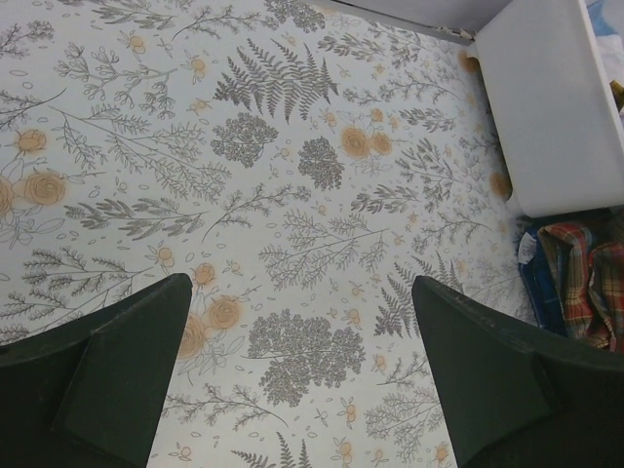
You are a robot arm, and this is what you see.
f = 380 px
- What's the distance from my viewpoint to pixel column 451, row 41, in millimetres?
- I'd estimate 594 millimetres.
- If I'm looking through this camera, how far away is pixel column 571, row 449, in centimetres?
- Estimated at 6.6 centimetres.
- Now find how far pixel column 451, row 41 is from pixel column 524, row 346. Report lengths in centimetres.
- ~63.9 centimetres
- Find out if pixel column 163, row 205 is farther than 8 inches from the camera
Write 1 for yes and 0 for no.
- 1
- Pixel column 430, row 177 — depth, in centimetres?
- About 50.7 centimetres from the camera.
